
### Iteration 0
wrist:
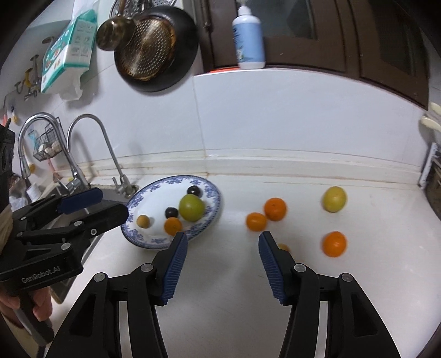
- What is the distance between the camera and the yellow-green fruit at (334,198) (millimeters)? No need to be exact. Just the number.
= 260

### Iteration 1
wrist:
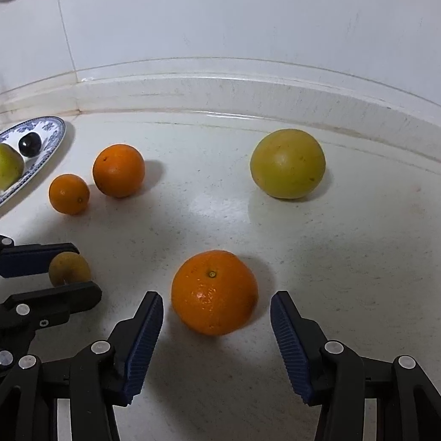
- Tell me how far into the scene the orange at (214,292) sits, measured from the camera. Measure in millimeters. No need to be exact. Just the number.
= 107
